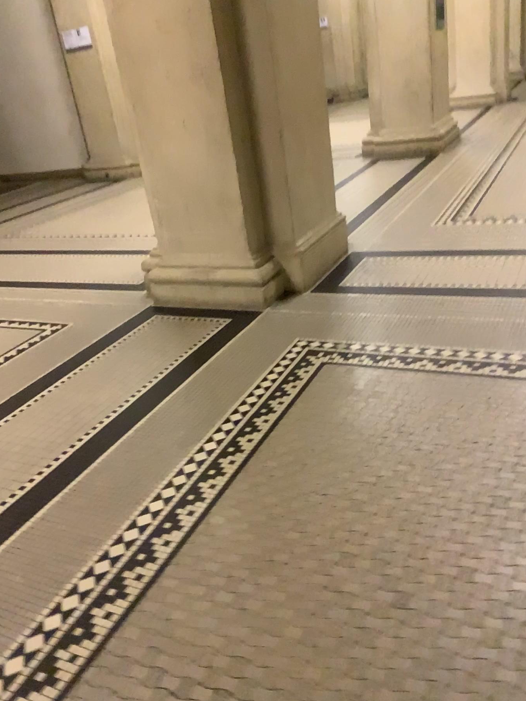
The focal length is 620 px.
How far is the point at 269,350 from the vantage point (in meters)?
2.73

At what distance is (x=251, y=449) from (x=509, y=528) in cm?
82

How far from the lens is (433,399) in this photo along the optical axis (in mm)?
2143

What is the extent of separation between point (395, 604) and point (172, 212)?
2404 mm

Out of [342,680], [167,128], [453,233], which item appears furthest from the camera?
[453,233]

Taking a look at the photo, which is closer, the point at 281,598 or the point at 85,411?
the point at 281,598

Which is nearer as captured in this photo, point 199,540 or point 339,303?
point 199,540

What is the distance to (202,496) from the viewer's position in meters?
1.85

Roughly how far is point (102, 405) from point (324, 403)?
89cm

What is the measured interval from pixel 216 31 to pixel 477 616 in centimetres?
262

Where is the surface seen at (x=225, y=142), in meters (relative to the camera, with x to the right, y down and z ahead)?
(-0.18, -0.99, 2.97)

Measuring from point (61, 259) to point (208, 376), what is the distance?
107 inches

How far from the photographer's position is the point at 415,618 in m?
1.35

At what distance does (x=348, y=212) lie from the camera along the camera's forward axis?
4766mm

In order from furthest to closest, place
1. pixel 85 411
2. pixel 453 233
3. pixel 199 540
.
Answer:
pixel 453 233 → pixel 85 411 → pixel 199 540

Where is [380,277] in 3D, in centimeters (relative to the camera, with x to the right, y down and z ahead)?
(64, -40, 337)

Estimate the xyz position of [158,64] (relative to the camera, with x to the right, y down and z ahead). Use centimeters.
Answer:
(-50, -136, 294)

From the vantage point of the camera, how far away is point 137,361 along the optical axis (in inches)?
111

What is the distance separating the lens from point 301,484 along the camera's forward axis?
183 cm

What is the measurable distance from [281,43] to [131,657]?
8.80 ft

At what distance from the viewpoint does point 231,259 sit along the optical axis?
3.22 metres

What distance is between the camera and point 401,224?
4.22m
